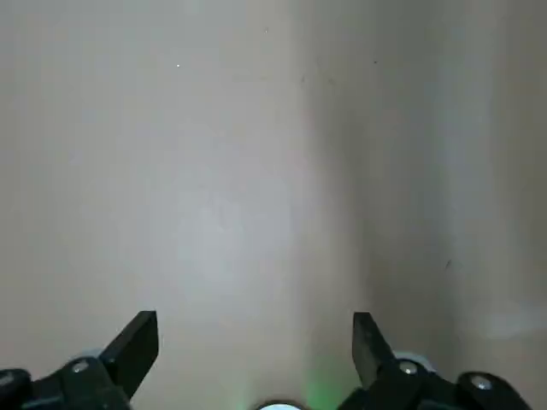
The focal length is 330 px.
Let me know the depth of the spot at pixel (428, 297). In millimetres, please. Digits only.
641
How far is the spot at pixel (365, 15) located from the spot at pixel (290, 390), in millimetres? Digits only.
723
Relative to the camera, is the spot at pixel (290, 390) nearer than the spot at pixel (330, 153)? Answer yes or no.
No.
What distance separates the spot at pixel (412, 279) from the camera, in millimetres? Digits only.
634
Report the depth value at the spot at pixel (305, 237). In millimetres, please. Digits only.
620
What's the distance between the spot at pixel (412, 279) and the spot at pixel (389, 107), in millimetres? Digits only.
325
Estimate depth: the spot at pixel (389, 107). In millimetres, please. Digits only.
571
